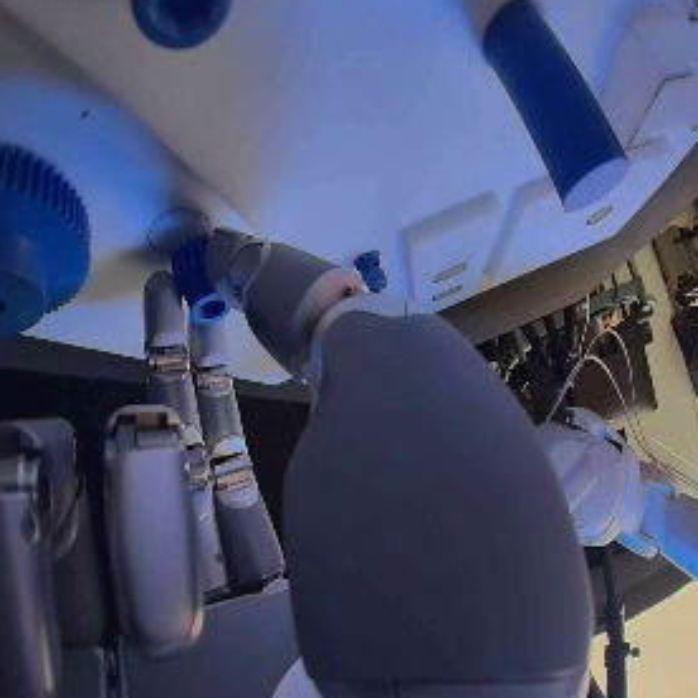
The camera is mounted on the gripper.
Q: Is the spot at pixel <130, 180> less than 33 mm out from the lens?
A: nope
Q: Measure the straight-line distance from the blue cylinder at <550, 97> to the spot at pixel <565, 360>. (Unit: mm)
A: 842
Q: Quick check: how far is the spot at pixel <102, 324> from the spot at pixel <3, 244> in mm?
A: 85
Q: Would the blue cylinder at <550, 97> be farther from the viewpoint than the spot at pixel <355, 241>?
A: nope
